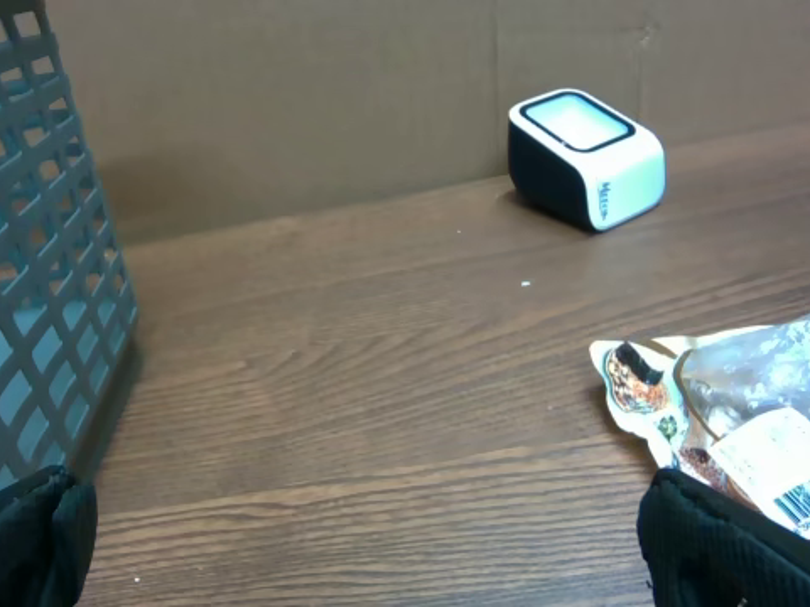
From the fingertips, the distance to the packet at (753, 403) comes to 10 inches.
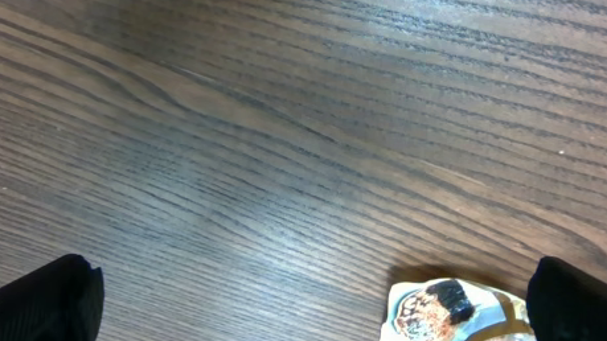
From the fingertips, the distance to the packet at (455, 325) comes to 5 inches.
